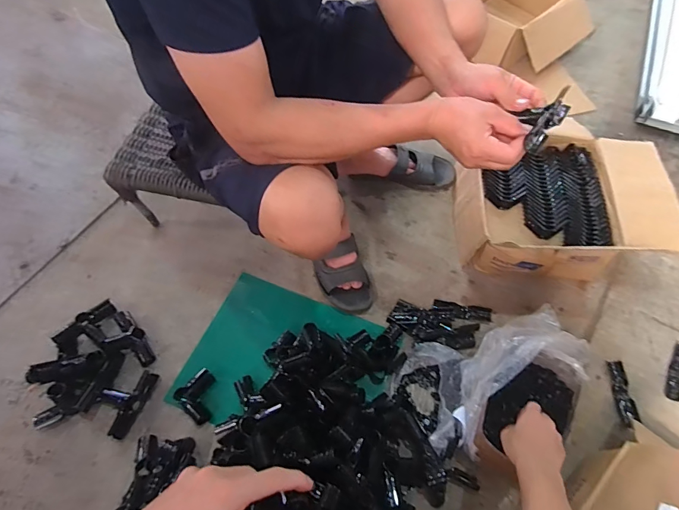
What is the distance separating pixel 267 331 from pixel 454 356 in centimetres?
39.7

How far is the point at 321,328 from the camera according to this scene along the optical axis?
86.0 cm

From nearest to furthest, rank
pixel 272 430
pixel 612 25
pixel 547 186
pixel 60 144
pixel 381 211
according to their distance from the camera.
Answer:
pixel 272 430 → pixel 547 186 → pixel 381 211 → pixel 60 144 → pixel 612 25

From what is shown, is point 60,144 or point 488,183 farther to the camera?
point 60,144

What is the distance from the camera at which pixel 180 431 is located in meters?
0.773

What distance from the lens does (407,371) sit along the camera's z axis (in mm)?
801

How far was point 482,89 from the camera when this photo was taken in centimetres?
57.6

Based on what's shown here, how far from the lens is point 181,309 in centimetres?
90.4

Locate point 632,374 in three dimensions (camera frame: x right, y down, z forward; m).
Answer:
(0.608, 0.247, 0.798)

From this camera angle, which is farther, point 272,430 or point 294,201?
point 272,430

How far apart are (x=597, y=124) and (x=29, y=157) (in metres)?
1.609

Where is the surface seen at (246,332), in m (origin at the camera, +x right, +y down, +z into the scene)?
(-0.201, 0.170, 0.866)

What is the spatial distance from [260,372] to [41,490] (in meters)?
0.435

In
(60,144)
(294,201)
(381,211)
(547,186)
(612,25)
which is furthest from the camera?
(612,25)

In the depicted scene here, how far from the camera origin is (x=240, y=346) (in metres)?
0.849

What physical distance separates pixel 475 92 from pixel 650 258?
0.681 m

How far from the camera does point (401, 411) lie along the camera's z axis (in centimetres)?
74.9

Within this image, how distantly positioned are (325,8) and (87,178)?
77.6 centimetres

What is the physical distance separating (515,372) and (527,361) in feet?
0.099

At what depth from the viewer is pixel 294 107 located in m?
0.522

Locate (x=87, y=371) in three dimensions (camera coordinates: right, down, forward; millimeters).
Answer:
(-495, 230, 791)

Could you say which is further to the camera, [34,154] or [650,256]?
[34,154]

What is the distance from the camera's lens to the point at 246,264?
965 millimetres
